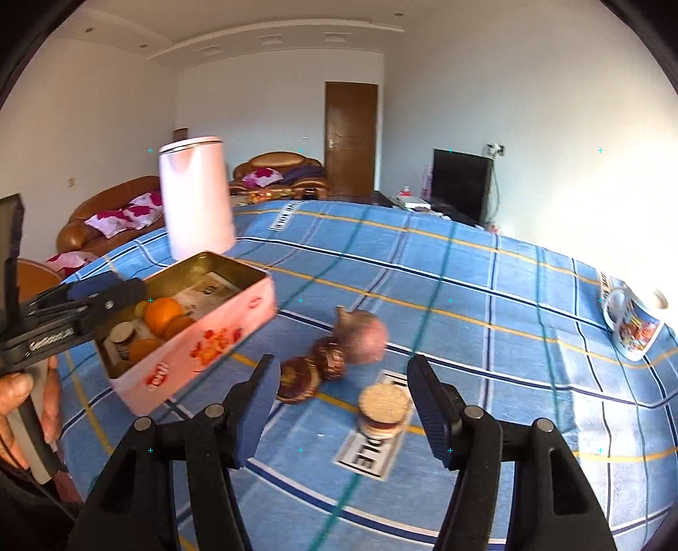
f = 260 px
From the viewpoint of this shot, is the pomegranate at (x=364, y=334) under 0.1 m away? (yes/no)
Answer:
no
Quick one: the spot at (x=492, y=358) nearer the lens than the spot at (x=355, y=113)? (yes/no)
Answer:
yes
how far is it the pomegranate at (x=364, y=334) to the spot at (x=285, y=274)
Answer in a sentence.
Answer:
The segment joining the pomegranate at (x=364, y=334) and the spot at (x=285, y=274) has a length of 0.194 m.
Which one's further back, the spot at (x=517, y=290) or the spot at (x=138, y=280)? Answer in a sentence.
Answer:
Between the spot at (x=517, y=290) and the spot at (x=138, y=280), the one lying at greater depth is the spot at (x=517, y=290).
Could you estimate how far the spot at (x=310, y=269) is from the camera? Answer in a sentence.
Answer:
From where the picture was taken, the spot at (x=310, y=269) is about 0.379 m away.
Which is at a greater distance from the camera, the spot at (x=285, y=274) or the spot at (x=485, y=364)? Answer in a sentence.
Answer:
Of the spot at (x=285, y=274) and the spot at (x=485, y=364), the more distant from the viewpoint is the spot at (x=285, y=274).
